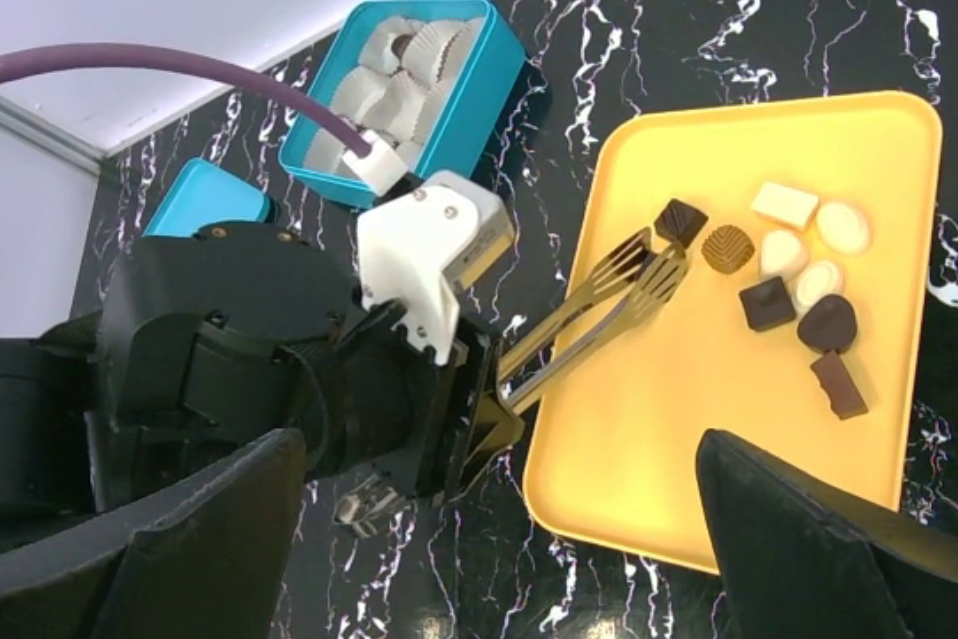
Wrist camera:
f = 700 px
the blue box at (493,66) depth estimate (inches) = 22.7
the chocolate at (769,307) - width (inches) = 1.0
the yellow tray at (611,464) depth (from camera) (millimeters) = 450
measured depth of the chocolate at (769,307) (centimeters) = 41.3
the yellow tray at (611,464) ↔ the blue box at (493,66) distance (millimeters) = 347
